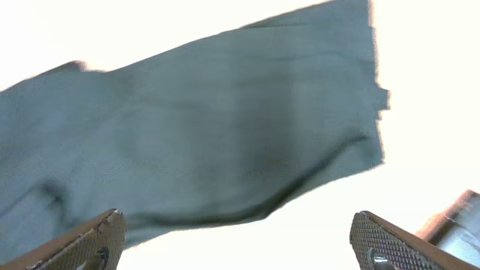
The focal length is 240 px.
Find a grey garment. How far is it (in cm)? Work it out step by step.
Pixel: (185, 139)
Opposite edges: (164, 52), (205, 225)
Apparent size = √((205 - 164)² + (225 - 52)²) = 178 px
Real size ≈ 22.1 cm
Distance from the camera = focal length × real size / apparent size = 240 × 22.1 / 178 = 29.8 cm
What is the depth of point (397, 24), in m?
0.308
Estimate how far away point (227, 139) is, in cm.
30.1
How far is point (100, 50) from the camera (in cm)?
29.3
